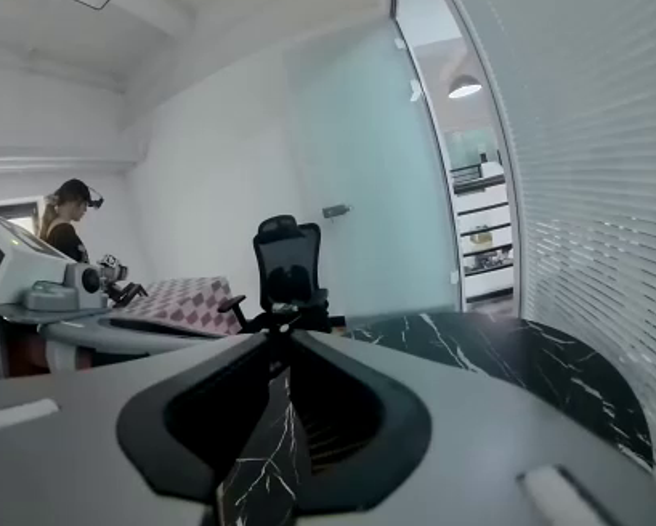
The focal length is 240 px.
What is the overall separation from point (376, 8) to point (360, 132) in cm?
103.9

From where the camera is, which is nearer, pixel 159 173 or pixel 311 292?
pixel 311 292

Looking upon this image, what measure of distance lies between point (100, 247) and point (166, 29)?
2.42m

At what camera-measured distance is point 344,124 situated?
61.97 inches

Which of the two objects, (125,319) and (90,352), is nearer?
(90,352)

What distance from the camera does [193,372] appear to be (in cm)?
7.0

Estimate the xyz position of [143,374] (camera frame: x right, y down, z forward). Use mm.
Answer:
(-55, 38, 61)

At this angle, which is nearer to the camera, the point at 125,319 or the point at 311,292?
the point at 125,319

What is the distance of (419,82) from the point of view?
1404 mm

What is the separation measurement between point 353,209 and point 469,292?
131.6 centimetres

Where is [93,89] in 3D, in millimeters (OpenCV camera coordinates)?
(-2655, -1907, 1499)

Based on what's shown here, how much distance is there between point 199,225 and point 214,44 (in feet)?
5.84

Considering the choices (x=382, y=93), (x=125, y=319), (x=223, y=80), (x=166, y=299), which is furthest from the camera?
(x=223, y=80)

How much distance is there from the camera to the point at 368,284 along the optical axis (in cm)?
189.6

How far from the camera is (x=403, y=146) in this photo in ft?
5.14

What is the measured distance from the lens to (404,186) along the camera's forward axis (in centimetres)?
164.8

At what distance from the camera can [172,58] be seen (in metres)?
1.60

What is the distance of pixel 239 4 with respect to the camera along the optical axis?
1331mm

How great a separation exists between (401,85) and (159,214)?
8.379 ft

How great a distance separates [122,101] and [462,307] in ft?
13.83

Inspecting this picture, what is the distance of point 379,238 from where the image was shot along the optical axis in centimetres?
177.9

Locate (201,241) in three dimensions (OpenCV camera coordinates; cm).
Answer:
(-119.4, -17.6, 208.6)

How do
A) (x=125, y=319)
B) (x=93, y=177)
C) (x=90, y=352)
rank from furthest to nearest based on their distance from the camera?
(x=93, y=177) → (x=125, y=319) → (x=90, y=352)
